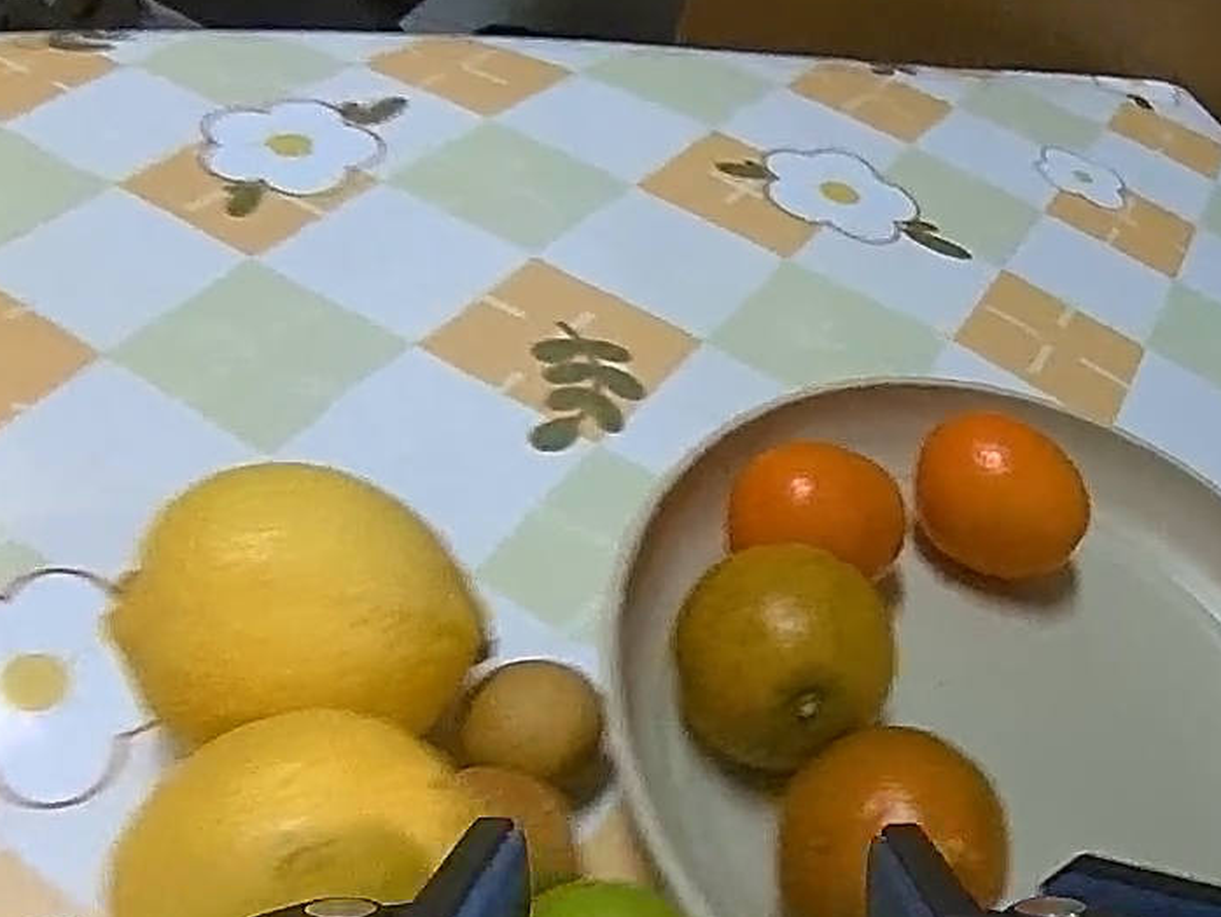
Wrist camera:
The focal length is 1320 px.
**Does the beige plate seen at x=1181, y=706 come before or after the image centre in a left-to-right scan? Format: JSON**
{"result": "after"}

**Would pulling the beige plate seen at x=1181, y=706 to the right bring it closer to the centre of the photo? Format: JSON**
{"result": "no"}

